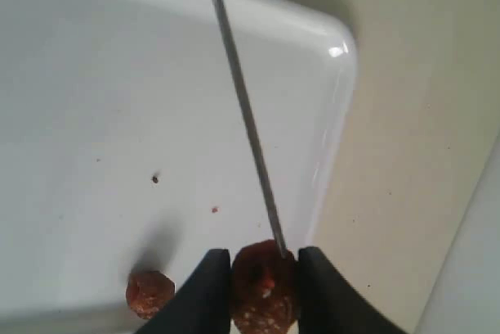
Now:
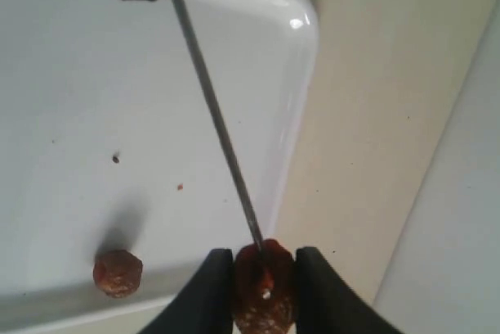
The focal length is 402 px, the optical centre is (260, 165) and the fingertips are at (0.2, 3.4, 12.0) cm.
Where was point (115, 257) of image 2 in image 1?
[148, 278]
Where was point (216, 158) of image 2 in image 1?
[251, 180]
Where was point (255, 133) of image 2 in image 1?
[291, 159]
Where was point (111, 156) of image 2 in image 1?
[151, 176]
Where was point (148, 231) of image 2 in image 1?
[182, 252]
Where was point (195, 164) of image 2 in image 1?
[232, 186]
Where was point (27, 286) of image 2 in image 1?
[61, 304]
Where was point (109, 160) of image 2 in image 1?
[148, 181]
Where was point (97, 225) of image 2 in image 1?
[133, 245]
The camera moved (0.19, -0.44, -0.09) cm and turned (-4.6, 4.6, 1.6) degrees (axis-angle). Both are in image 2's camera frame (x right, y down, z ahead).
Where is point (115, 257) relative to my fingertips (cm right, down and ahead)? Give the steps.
Same point in image 1: (148, 278)
Lens distortion: small
Without the rotation = (148, 278) rotated by (4.6, -4.6, -1.6) degrees = (118, 250)
Disparity in y = 250 - 257 = -7 px, too small to triangulate
Depth ≈ 21.5 cm
Right of the camera = (x - centre x) · depth / focal length = (115 - 260) · 21.5 / 402 = -7.8 cm
Down from the camera = (y - centre y) · depth / focal length = (257 - 165) · 21.5 / 402 = 4.9 cm
Offset = (right, down, depth) - fingertips = (-7.8, 4.9, 21.5) - (0.2, 3.4, 12.0) = (-8.0, 1.5, 9.5) cm
Is that point where the fingertips would close? no
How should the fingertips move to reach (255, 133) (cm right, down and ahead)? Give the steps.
Same point in image 1: (291, 159)
Lens distortion: small
Without the rotation = (291, 159) rotated by (4.6, -4.6, -1.6) degrees = (258, 126)
Disparity in y = 126 - 133 = -7 px, too small to triangulate
Depth ≈ 25.2 cm
Right of the camera = (x - centre x) · depth / focal length = (255 - 260) · 25.2 / 402 = -0.3 cm
Down from the camera = (y - centre y) · depth / focal length = (133 - 165) · 25.2 / 402 = -2.0 cm
Offset = (right, down, depth) - fingertips = (-0.3, -2.0, 25.2) - (0.2, 3.4, 12.0) = (-0.5, -5.4, 13.2) cm
Is that point where the fingertips would close? no
